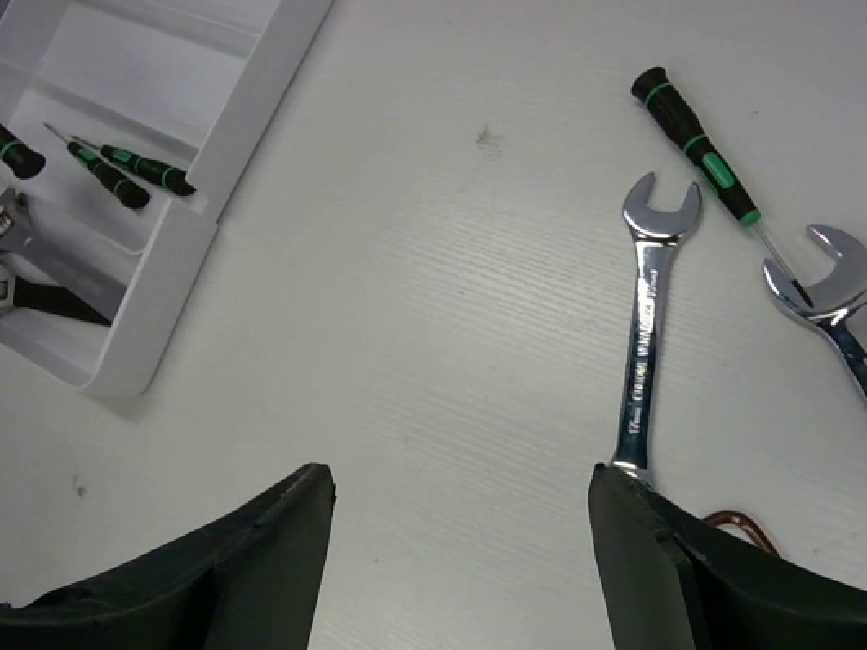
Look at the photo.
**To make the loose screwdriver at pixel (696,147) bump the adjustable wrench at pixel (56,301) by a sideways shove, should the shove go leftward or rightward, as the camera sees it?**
Leftward

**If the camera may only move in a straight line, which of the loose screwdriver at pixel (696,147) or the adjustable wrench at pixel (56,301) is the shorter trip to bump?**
The loose screwdriver

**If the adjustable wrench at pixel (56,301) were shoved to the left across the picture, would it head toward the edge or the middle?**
The edge

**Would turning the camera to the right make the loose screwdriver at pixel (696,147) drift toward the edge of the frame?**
No

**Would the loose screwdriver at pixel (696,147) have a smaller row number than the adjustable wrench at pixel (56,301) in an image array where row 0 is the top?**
Yes

